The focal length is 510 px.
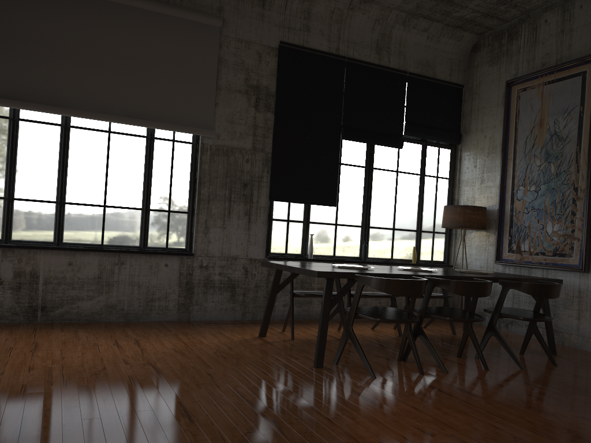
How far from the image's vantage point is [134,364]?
495 cm

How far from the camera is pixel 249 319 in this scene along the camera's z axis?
7962mm

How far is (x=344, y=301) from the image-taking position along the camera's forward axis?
28.5ft

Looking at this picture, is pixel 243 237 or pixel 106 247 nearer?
pixel 106 247

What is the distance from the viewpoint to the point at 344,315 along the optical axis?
279 inches

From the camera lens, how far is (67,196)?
6.92 metres

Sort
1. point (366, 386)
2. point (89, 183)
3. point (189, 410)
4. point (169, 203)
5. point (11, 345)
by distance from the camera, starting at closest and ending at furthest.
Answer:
point (189, 410)
point (366, 386)
point (11, 345)
point (89, 183)
point (169, 203)

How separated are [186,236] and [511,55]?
20.5 feet

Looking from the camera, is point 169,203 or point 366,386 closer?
point 366,386

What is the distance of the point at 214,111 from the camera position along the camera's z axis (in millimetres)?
7640

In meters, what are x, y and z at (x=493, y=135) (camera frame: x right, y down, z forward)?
(3.47, -1.81, 8.99)

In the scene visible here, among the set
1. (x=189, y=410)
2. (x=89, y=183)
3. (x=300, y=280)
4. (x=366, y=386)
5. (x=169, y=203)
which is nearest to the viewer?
(x=189, y=410)

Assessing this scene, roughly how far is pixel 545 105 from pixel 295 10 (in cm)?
419

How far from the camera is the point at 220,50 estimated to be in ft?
25.1

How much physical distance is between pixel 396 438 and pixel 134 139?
554 cm

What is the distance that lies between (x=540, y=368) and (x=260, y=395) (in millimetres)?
3556

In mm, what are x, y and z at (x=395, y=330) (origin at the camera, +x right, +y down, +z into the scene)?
(1540, 1428, 7914)

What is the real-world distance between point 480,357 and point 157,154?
5088 mm

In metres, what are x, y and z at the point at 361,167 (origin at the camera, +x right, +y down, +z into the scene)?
(1.14, -1.22, 8.86)

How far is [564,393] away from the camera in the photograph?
490 centimetres

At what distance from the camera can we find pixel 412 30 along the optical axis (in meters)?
9.00

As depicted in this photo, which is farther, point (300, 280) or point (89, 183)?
point (300, 280)

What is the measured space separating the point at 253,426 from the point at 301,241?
16.6 ft
